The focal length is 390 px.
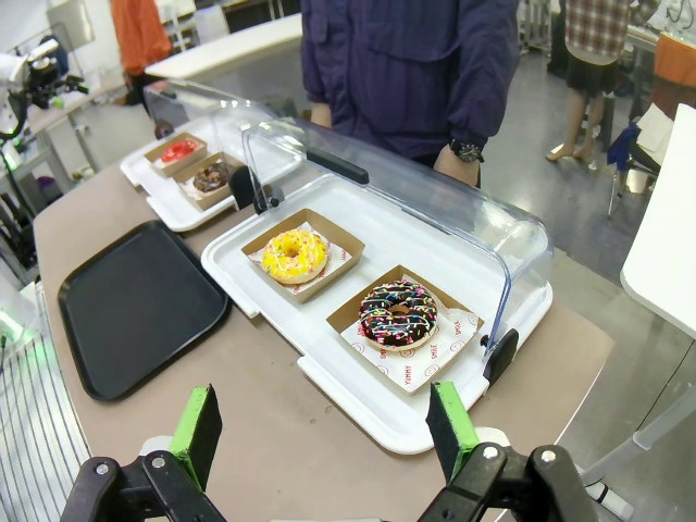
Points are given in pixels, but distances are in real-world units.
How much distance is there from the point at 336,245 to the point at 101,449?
0.450m

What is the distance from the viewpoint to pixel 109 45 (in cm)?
360.1

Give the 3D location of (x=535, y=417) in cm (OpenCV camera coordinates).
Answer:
(20.9, 16.6, 38.4)

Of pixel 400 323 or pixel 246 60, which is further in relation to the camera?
pixel 246 60

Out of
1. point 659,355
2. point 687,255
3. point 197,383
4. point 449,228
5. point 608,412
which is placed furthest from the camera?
point 659,355

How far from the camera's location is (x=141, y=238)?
68.8 cm

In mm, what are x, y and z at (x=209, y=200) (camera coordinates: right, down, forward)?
(-265, -130, 712)

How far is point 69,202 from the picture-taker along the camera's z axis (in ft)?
2.784

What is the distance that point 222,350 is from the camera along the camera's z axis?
0.496 meters

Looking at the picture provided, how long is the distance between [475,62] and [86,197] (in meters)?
0.953

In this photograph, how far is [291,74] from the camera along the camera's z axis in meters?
2.137

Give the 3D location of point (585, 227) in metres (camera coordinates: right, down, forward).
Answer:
(1.277, -0.222, 1.845)

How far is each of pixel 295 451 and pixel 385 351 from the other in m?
0.155

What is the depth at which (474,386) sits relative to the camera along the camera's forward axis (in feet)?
1.284

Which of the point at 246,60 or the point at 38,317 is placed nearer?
the point at 38,317

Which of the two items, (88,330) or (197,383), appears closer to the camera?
(197,383)

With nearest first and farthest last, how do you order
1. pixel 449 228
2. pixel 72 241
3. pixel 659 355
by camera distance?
pixel 449 228 < pixel 72 241 < pixel 659 355

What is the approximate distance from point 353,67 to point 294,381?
2.003ft

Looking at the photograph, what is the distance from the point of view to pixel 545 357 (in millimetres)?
434

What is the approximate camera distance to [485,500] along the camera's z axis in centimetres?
8.6

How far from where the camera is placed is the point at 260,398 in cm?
44.3

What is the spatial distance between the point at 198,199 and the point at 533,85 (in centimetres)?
375.7

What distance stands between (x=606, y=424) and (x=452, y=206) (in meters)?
1.235
